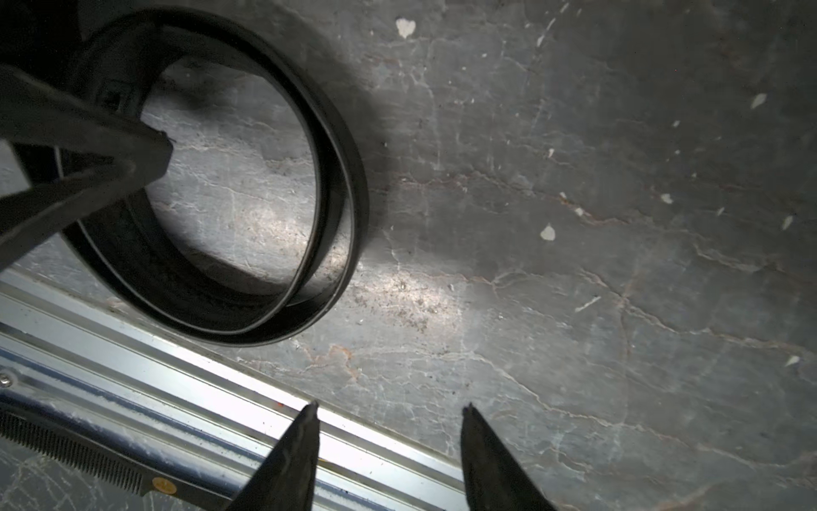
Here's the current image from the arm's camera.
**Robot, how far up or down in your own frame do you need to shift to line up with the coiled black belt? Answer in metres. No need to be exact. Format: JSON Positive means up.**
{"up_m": 0.03}

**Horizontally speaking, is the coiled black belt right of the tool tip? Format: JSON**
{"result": false}

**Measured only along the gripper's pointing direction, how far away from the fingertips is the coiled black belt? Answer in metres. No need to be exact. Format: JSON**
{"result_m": 0.06}

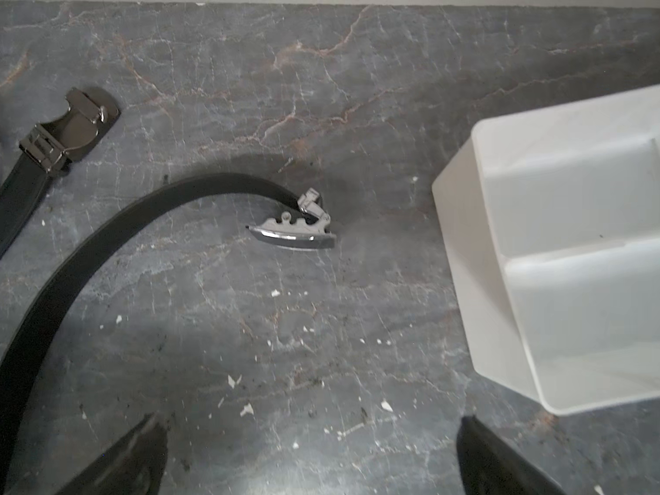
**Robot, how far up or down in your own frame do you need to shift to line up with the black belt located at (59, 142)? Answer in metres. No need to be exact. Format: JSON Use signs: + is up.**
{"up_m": 0.06}

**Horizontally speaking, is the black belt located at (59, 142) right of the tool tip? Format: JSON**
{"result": false}

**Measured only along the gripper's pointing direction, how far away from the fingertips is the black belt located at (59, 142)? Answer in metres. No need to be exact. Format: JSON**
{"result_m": 0.21}

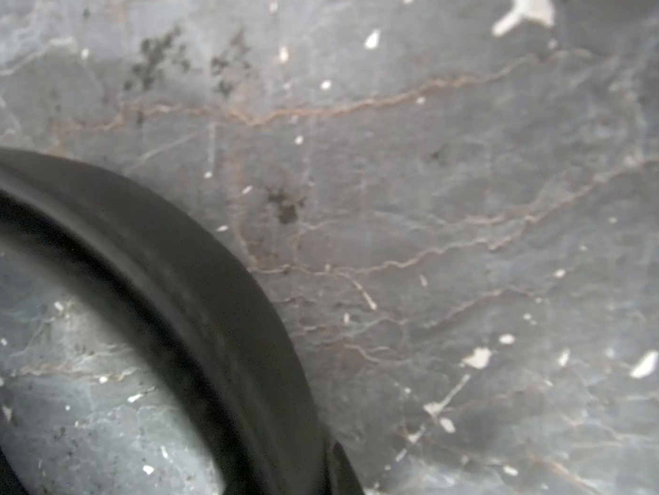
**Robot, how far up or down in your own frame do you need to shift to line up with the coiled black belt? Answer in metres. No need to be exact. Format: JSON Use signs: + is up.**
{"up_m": 0.03}

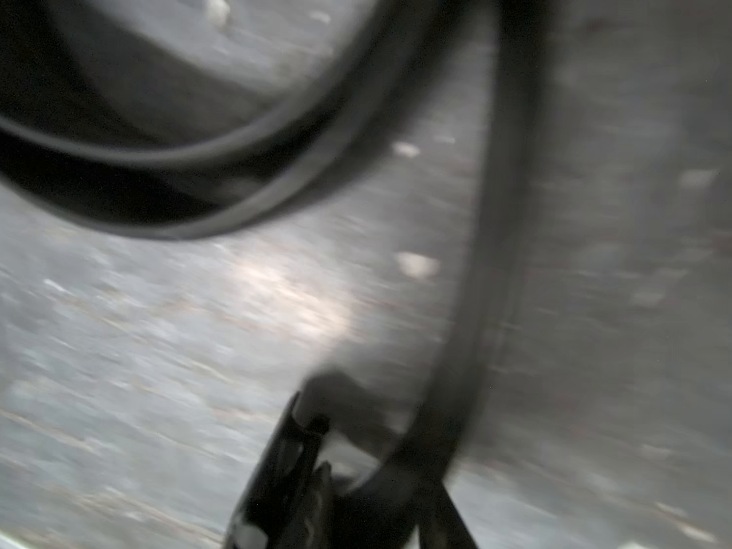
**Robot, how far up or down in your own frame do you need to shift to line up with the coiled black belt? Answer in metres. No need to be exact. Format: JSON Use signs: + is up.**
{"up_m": 0.09}

